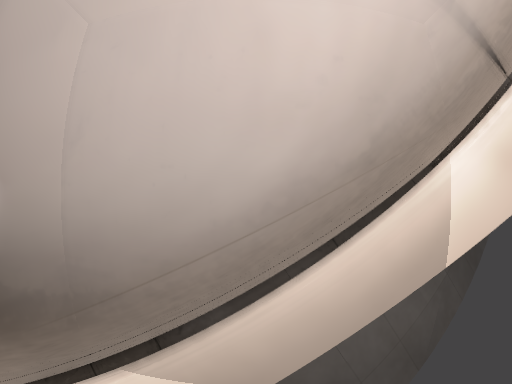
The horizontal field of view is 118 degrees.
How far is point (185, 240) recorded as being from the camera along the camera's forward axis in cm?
20.7

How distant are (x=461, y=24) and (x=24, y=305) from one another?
0.472 m

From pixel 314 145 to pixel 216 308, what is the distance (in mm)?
1355

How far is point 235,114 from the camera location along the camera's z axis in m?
0.112

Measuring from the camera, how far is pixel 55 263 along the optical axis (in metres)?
0.118

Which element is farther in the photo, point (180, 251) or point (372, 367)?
point (372, 367)

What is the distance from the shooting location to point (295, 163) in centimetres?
20.1

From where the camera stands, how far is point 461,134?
2.038 metres

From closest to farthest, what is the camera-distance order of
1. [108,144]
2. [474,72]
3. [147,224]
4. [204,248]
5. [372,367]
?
[108,144] → [147,224] → [204,248] → [474,72] → [372,367]

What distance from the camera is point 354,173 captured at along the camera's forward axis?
1.185 feet

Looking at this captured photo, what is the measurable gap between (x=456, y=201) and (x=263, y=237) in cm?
34.5

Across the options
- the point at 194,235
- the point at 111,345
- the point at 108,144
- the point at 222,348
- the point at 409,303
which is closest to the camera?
the point at 222,348

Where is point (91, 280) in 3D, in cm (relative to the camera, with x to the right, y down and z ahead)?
(-13.7, 7.3, 16.6)

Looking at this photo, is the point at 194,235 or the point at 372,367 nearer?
the point at 194,235

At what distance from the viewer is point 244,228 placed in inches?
10.75

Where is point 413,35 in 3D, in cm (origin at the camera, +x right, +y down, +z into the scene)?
(11.1, -11.1, 12.6)

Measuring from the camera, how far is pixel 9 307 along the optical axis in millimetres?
116

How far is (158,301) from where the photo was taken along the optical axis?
1.188ft

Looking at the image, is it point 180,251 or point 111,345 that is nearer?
point 180,251

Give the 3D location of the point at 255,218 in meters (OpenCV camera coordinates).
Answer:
(-0.001, 0.028, 0.265)

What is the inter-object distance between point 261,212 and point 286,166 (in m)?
0.078

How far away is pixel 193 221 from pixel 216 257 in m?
0.145

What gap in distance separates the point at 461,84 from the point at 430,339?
2.033 m
